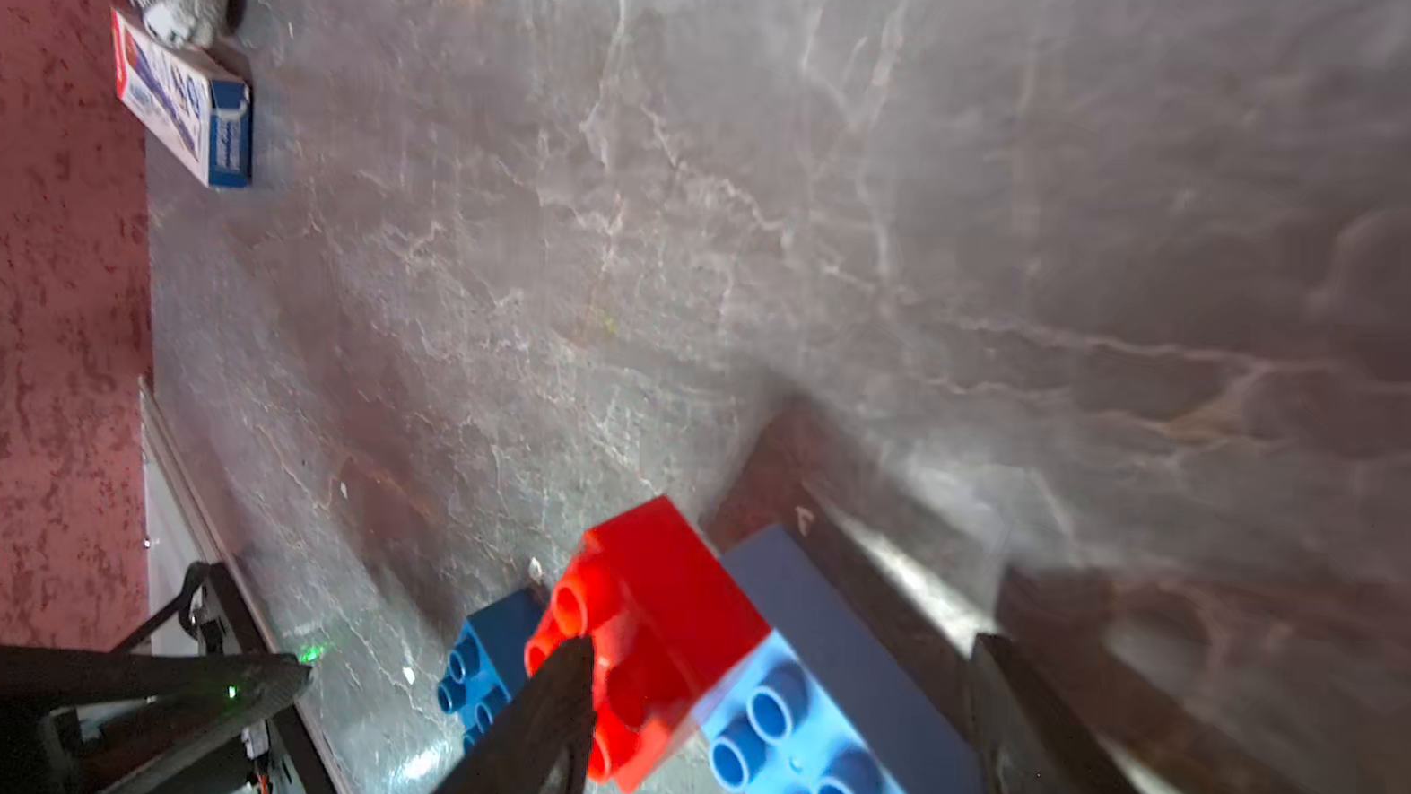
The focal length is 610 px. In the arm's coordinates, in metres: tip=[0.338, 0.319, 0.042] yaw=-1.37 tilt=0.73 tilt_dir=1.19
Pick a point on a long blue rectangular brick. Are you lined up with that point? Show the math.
Long blue rectangular brick: at (807, 746)
Spot straight below the gripper: (823, 638)
Gap right in the picture ≈ 0.000 m
Gap up in the picture ≈ -0.015 m
Picture right, in the arm's axes = (cos(yaw), sin(yaw)) = (cos(-1.37), sin(-1.37)) = (0.199, -0.980)
Picture up, in the arm's axes = (-sin(yaw), cos(yaw)) = (0.980, 0.199)
Move = gap right × picture right + gap up × picture up = 0.000 × (0.199, -0.980) + (-0.015) × (0.980, 0.199) = (-0.015, -0.003) m
Goal = tip + move = (0.338, 0.319) + (-0.015, -0.003) = (0.323, 0.316) m
Length of the move = √((-0.015)² + (-0.003)²) = 0.015 m
Lined up (within 0.02 m)? 0.015 < 0.02, so yes
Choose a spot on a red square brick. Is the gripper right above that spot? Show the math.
Red square brick: at (666, 598)
Spot straight below the gripper: (823, 638)
Gap right in the picture ≈ -0.022 m
Gap up in the picture ≈ 0.006 m
Picture right, in the arm's axes = (cos(yaw), sin(yaw)) = (cos(-1.37), sin(-1.37)) = (0.199, -0.980)
Picture up, in the arm's axes = (-sin(yaw), cos(yaw)) = (0.980, 0.199)
Move = gap right × picture right + gap up × picture up = -0.022 × (0.199, -0.980) + 0.006 × (0.980, 0.199) = (0.002, 0.023) m
Goal = tip + move = (0.338, 0.319) + (0.002, 0.023) = (0.340, 0.342) m
Length of the move = √(0.002² + 0.023²) = 0.023 m
Lined up (within 0.02 m)? 0.023 ≥ 0.02, so no
